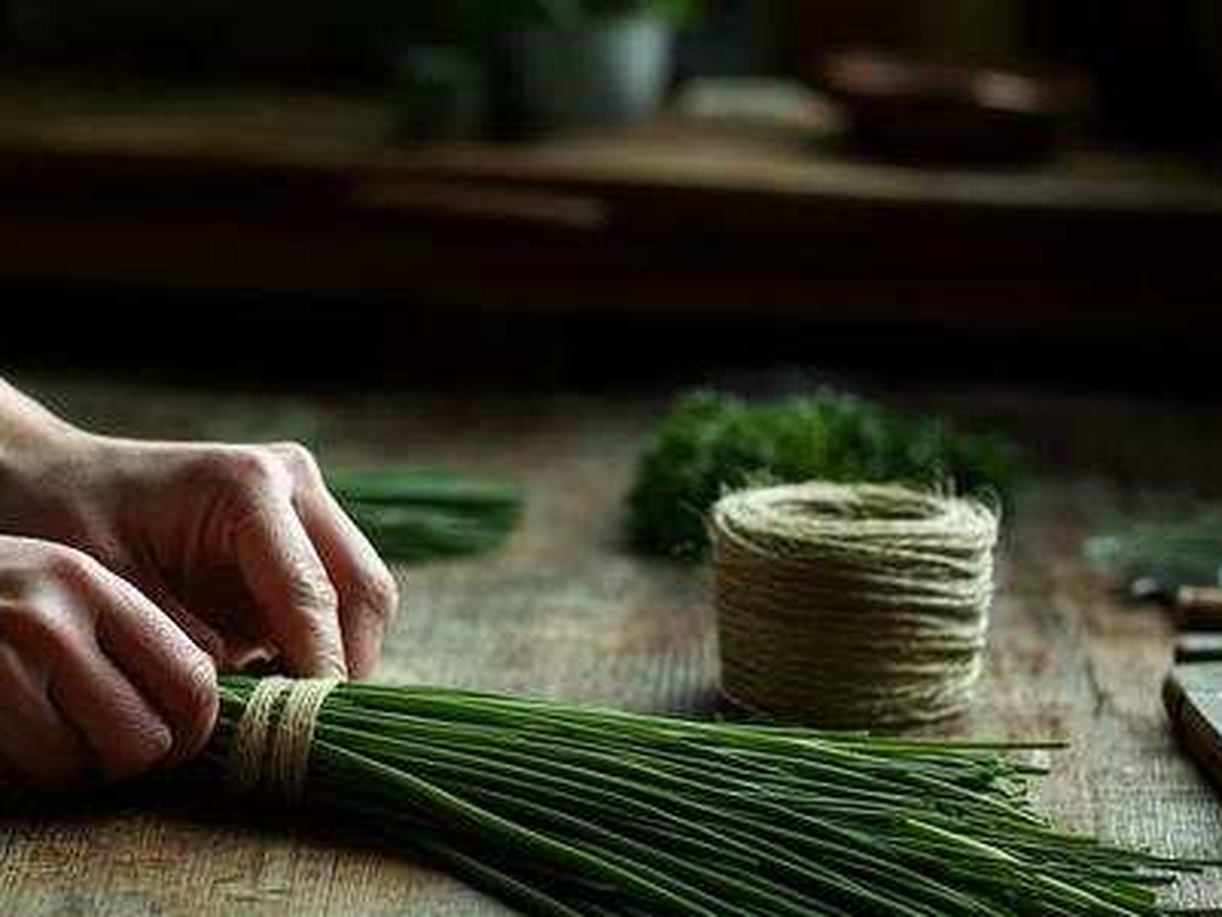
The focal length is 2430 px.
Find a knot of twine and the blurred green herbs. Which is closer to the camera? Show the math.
Knot of twine: pixel (851, 601), depth: about 61.9 cm
Blurred green herbs: pixel (796, 455), depth: about 75.8 cm
Comparison: 61.9 < 75.8
Closer to the camera: knot of twine
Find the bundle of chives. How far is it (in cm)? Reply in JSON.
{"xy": [738, 851], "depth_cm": 55.2}
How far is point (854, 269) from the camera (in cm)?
105.0
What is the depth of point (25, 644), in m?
0.565
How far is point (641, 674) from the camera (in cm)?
67.8
